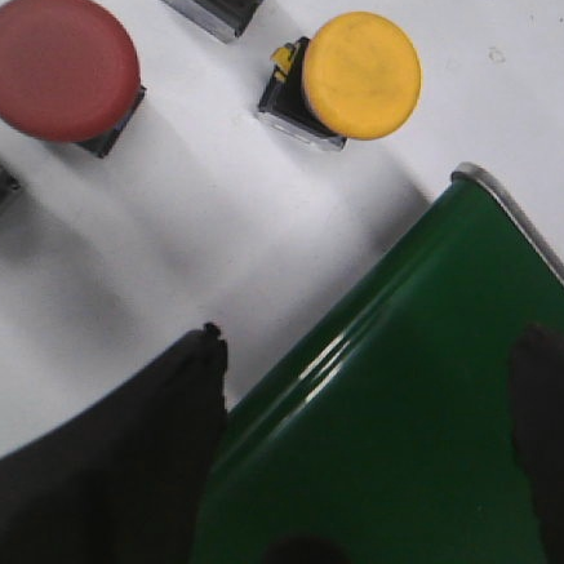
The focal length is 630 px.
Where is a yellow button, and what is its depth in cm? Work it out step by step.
Location: (362, 66)
Edge pixels: (354, 136), (369, 14)
Size in the image = √((369 − 354)² + (136 − 14)²) = 123 px
Actual size ≈ 3.7 cm
Depth = focal length × actual size / size in the image = 630 × 3.7 / 123 = 19.0 cm
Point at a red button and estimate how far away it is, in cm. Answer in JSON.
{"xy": [57, 66], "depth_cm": 16.1}
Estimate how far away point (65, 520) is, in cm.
6.7
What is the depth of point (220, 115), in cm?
24.8
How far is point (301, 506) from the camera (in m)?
0.196
